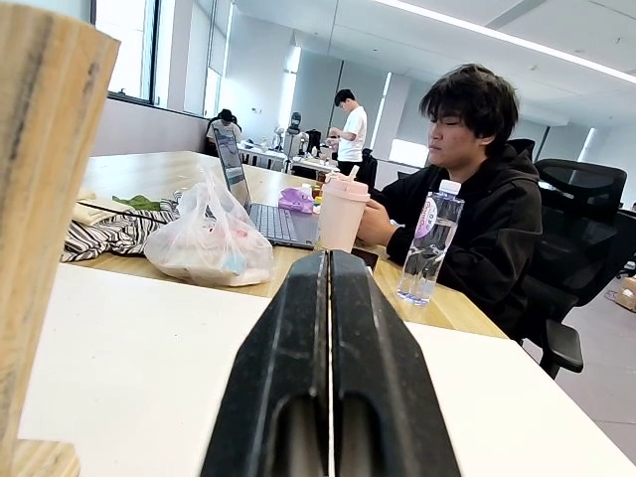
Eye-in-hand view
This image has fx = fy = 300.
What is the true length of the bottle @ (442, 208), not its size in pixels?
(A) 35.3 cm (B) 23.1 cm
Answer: B
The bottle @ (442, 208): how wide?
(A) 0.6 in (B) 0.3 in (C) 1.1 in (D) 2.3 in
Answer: D
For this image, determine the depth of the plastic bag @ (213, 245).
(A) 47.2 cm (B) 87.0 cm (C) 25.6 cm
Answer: A
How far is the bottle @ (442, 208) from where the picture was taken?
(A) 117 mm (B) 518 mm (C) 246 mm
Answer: B
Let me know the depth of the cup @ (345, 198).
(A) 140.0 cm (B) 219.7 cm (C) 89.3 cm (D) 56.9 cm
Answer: D
